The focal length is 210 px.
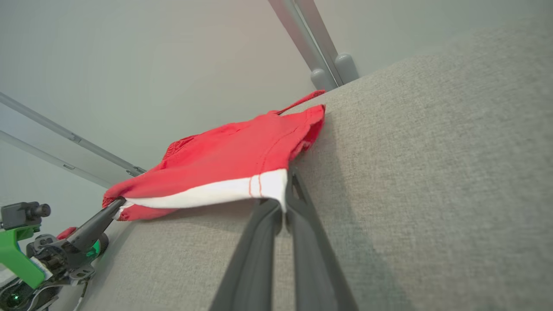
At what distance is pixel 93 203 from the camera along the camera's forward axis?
2.943 feet

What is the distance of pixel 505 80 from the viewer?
0.444 feet

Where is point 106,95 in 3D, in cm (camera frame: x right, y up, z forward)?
(-56.0, 19.4, 68.5)

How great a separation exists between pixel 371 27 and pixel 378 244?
48.2 centimetres

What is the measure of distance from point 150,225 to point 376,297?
10.75 inches

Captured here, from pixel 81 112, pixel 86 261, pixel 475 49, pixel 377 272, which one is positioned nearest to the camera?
pixel 377 272

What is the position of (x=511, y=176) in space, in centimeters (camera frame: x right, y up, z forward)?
(12.1, -1.1, 10.4)

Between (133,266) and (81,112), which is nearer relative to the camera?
(133,266)

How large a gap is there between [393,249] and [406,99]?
119mm

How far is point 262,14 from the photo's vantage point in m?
0.452

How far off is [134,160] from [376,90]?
1.089 metres

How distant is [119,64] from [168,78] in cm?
13.8

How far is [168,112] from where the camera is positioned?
28.42 inches

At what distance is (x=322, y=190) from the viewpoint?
6.39 inches

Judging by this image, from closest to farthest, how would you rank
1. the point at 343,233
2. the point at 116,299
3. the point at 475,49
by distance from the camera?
the point at 343,233 → the point at 475,49 → the point at 116,299

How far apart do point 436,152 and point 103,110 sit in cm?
95.1

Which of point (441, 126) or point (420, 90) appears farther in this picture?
point (420, 90)

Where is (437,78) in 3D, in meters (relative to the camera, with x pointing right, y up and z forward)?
(0.130, 0.061, 0.168)

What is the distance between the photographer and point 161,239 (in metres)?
0.241

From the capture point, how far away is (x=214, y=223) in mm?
202

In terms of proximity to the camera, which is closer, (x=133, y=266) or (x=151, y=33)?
(x=133, y=266)

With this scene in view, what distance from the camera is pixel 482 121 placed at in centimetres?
12.9

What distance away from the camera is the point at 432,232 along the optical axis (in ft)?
0.360
